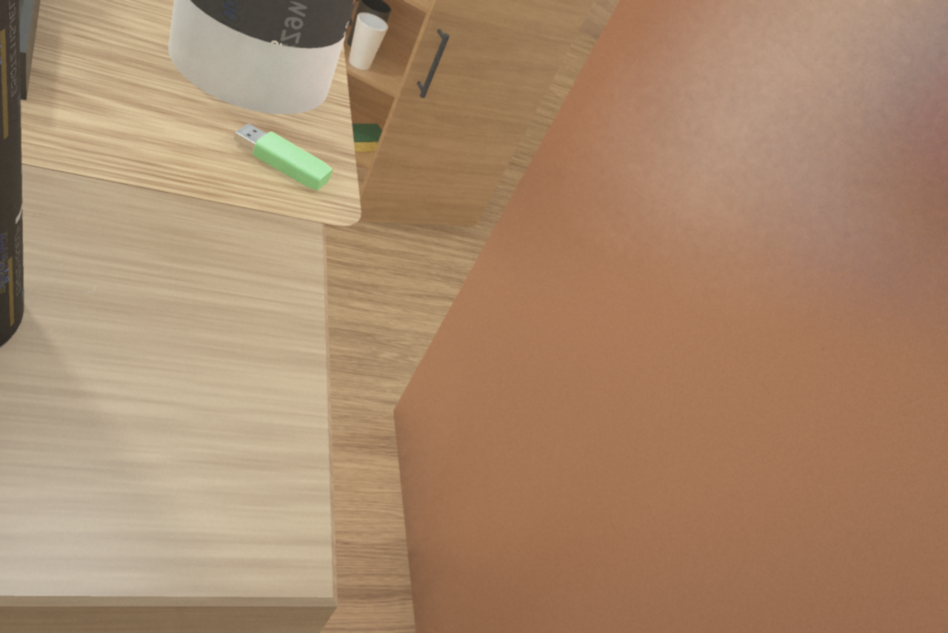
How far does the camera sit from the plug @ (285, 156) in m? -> 0.353
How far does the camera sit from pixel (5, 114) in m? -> 0.183
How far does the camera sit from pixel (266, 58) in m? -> 0.364
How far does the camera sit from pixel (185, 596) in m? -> 0.211
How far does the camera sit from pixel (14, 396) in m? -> 0.230
